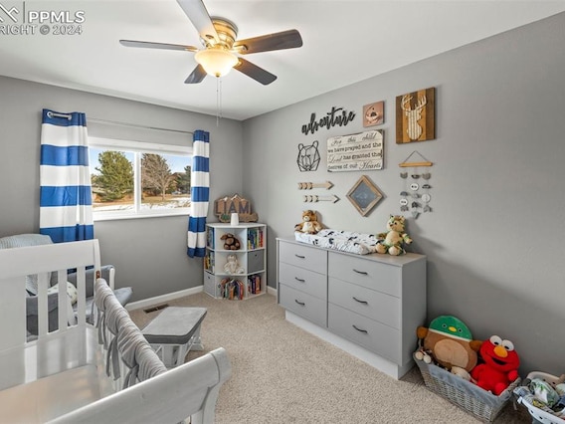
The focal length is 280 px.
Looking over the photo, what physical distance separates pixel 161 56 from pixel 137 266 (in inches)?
90.5

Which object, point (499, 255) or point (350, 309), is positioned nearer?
point (499, 255)

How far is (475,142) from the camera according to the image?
6.60ft

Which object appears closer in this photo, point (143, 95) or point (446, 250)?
point (446, 250)

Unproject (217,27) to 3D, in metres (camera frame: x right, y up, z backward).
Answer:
(-0.40, 1.14, -1.71)

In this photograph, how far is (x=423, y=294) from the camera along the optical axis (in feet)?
7.30

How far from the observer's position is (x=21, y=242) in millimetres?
2297

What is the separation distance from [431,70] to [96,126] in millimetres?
3245

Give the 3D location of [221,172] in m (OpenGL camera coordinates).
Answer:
(-0.88, 0.56, -3.96)

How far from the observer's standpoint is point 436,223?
223cm

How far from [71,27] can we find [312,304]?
2812mm

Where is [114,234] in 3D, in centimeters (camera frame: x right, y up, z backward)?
(-189, -25, -310)

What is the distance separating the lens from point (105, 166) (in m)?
3.11

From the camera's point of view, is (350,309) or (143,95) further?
(143,95)

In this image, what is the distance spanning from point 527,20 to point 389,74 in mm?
923

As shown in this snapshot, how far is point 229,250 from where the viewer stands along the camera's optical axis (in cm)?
357

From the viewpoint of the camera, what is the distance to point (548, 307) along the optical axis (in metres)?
1.76

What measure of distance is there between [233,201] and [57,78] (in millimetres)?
2237

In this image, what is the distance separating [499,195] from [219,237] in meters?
2.90

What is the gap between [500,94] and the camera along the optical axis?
1.90 metres

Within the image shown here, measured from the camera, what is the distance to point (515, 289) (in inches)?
73.9
